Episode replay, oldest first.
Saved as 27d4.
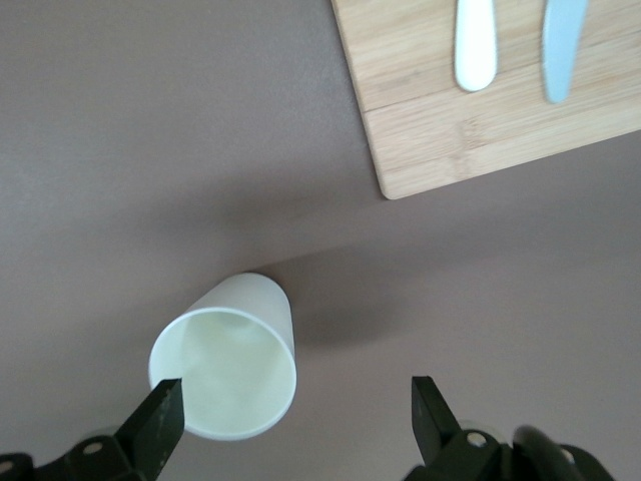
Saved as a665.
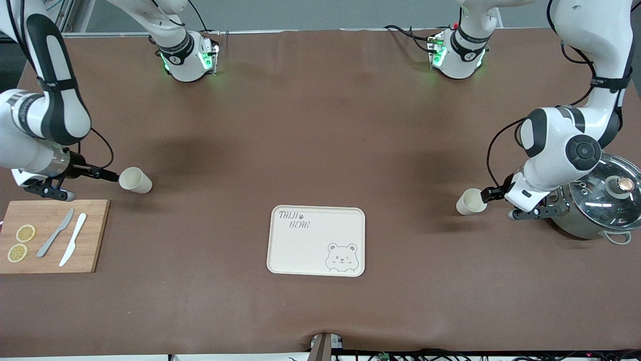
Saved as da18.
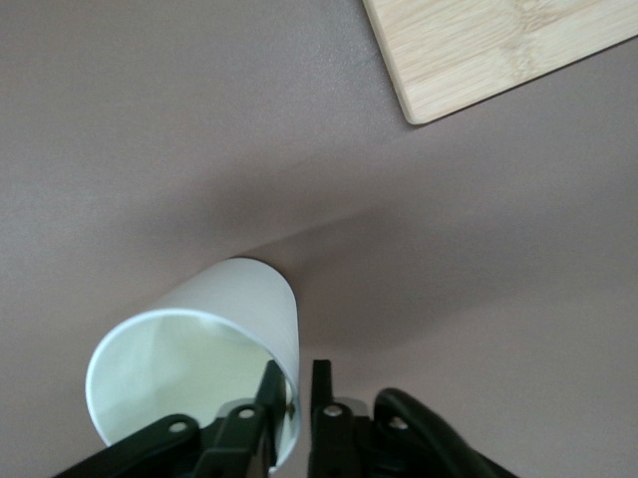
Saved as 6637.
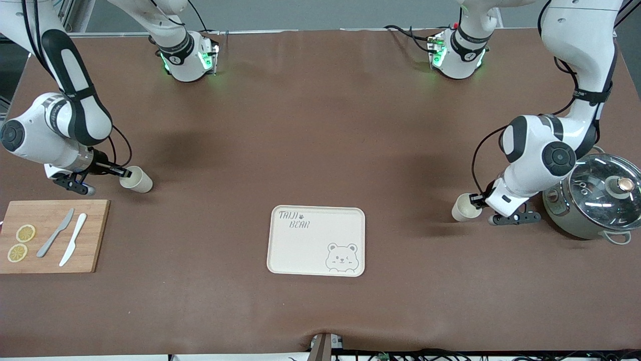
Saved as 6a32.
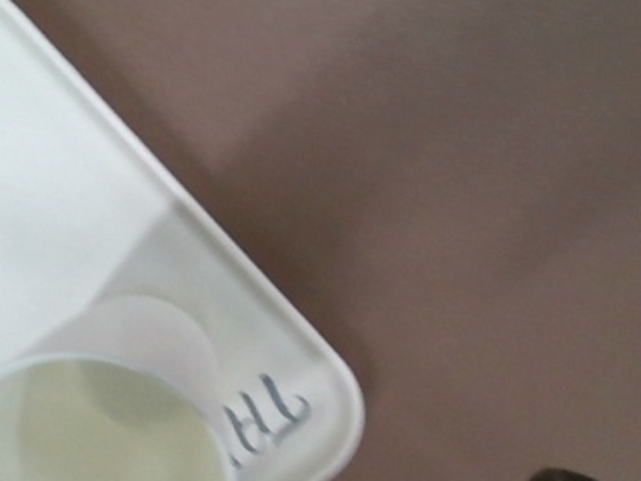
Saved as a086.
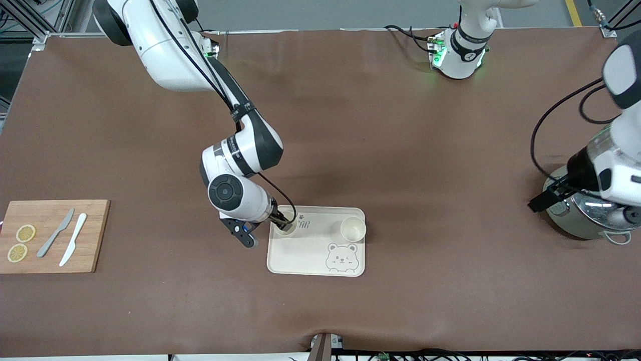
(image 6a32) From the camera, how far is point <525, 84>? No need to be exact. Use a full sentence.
Looking through the camera, point <525, 84> is about 24 cm away.
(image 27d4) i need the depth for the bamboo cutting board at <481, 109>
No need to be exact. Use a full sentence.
The estimated depth of the bamboo cutting board at <481, 109> from the camera is 23 cm.
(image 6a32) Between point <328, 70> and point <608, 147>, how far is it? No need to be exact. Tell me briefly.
Straight-line distance, point <608, 147> to point <328, 70>: 10 cm.
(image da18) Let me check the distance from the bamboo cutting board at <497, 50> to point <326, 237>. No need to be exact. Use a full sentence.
Measured point to point, the bamboo cutting board at <497, 50> and point <326, 237> are 11 cm apart.
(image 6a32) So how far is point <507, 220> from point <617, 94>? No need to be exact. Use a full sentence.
The straight-line distance between point <507, 220> and point <617, 94> is 5 cm.
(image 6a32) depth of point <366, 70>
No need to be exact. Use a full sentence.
The camera is separated from point <366, 70> by 23 cm.
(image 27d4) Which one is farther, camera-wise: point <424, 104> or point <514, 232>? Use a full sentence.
When point <424, 104> and point <514, 232> are compared by camera distance, the farther is point <514, 232>.
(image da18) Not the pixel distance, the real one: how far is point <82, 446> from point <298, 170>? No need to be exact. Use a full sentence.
The actual distance between point <82, 446> and point <298, 170> is close to 22 cm.
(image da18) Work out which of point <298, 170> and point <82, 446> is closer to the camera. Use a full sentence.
Depth-wise, of point <298, 170> and point <82, 446>, the nearer is point <298, 170>.
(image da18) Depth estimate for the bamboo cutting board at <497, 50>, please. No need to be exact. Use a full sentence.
The bamboo cutting board at <497, 50> lies at roughly 16 cm from the camera.
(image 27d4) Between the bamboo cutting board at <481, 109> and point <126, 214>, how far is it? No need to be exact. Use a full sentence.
Between point <126, 214> and the bamboo cutting board at <481, 109>, the distance is 23 cm.
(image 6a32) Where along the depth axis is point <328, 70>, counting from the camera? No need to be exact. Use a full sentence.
In camera coordinates, point <328, 70> has a depth of 23 cm.
